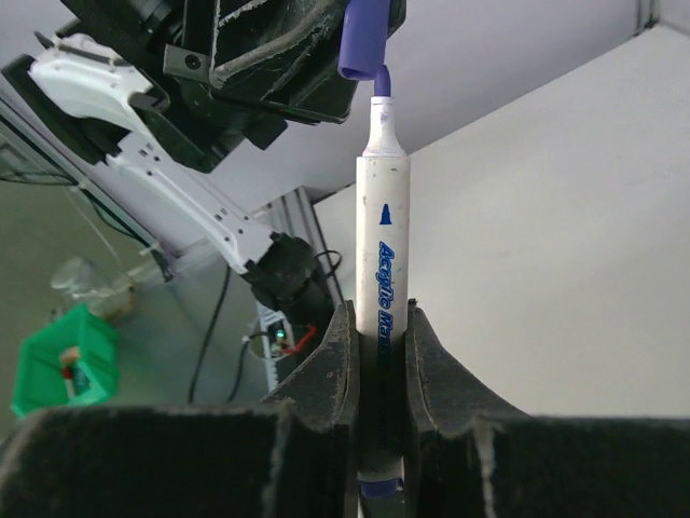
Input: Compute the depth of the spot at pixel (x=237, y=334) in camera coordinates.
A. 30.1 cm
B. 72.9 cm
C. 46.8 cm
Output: B.
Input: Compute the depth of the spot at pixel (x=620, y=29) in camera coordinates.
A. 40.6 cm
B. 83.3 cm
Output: B.
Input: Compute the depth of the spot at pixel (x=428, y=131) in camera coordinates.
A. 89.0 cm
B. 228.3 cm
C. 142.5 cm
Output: A.
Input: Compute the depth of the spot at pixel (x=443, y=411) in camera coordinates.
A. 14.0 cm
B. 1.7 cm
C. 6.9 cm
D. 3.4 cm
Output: C.
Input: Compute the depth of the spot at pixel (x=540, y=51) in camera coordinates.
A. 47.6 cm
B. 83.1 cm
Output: B.
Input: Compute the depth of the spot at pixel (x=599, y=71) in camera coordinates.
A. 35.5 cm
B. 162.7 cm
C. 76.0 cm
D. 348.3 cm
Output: C.
